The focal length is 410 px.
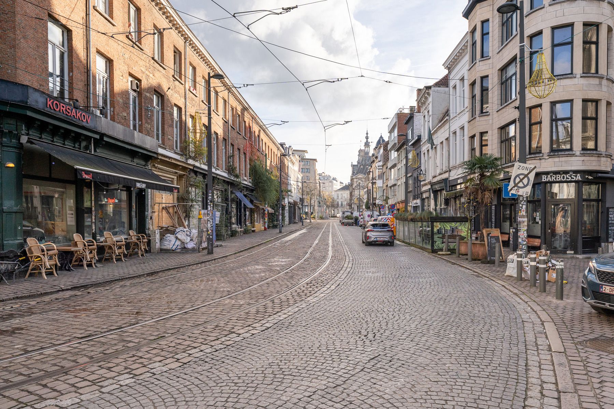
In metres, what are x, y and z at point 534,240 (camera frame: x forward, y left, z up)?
(19.03, -10.52, -1.65)

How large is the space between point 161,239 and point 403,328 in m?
15.5

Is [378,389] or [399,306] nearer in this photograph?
[378,389]

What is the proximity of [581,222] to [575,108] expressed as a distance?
192 inches

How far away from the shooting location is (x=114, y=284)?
10.6 metres

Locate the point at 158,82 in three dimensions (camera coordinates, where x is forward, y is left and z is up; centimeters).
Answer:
(2011, 725, 595)

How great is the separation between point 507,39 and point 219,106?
19.2m

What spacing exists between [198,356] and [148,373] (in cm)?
68

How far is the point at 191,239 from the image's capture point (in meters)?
19.5

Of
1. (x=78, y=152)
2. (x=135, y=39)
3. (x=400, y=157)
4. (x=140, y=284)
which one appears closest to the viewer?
(x=140, y=284)

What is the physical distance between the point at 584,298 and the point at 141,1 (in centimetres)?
1944

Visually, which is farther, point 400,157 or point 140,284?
point 400,157

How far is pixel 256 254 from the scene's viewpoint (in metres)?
18.8

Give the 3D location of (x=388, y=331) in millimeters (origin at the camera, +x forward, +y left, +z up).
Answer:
(6121, -1209, -1888)

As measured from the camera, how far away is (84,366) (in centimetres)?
472

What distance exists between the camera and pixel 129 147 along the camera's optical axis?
16.5 m

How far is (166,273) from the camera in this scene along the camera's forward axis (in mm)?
12703

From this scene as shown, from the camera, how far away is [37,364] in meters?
4.77

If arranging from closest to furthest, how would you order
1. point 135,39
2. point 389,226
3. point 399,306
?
point 399,306 → point 135,39 → point 389,226

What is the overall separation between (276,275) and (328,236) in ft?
73.6

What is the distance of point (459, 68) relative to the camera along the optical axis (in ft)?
92.5

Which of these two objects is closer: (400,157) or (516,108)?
(516,108)

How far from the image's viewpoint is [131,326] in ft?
21.0
